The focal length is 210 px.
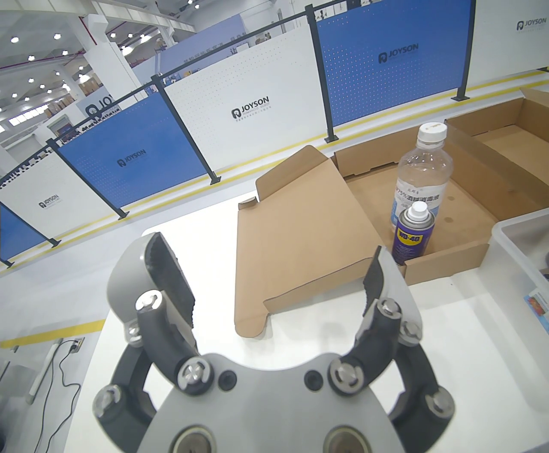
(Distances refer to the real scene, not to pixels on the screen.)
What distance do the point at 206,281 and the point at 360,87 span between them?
2.480 m

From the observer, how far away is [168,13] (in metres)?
2.366

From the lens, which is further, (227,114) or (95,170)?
(95,170)

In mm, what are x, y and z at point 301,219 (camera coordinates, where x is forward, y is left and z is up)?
(412, -64, 30)

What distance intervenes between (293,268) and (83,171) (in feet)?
10.406

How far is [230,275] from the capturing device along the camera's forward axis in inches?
16.87

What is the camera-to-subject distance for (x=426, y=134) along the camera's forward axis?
0.234 m

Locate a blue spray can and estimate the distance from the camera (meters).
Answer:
[411, 234], 0.265 meters

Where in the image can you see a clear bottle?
[422,171]

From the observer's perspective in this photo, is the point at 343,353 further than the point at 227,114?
No

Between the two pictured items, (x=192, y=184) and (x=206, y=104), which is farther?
(x=192, y=184)

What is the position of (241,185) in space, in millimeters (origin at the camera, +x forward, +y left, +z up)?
(2243, 304, 535)

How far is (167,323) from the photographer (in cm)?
7.9

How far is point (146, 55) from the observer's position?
2.517m

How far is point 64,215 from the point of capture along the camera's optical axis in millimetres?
2840

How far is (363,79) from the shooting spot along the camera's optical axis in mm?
1960

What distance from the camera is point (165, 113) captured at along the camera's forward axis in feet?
6.712

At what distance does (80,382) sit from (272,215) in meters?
1.807

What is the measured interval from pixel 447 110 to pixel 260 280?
9.465ft
